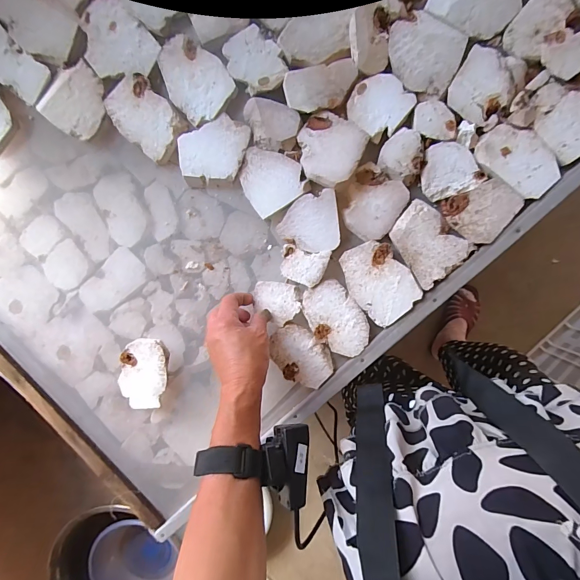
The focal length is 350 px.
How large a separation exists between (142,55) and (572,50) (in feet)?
1.560

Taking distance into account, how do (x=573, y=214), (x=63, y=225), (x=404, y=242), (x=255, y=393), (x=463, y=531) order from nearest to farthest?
(x=463, y=531) → (x=255, y=393) → (x=404, y=242) → (x=63, y=225) → (x=573, y=214)

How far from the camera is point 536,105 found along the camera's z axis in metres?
0.389

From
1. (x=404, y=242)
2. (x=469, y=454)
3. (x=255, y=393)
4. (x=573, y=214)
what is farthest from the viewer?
(x=573, y=214)

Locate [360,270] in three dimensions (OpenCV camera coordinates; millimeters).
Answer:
(85, -24, 423)

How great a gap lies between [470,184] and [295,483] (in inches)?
14.47

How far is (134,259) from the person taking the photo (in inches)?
20.14

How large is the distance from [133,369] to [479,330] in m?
0.910

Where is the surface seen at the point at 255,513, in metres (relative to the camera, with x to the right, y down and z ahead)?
(-0.029, 0.190, 0.299)

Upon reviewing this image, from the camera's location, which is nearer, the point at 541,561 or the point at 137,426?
the point at 541,561

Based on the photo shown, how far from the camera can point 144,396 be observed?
0.467m

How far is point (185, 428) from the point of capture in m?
0.542

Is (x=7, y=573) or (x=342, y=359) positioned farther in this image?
(x=7, y=573)

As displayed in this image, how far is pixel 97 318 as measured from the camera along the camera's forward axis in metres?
0.523

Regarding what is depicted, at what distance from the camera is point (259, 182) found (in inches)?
16.78

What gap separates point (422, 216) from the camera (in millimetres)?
408

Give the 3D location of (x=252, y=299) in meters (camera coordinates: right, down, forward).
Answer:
(-0.048, 0.011, 0.445)

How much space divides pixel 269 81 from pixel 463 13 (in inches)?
8.96

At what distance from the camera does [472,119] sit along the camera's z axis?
398 mm

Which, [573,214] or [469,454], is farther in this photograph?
[573,214]

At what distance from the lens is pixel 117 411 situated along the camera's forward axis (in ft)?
1.742

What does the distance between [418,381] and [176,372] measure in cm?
36.0

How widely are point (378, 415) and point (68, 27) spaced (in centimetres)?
58.1
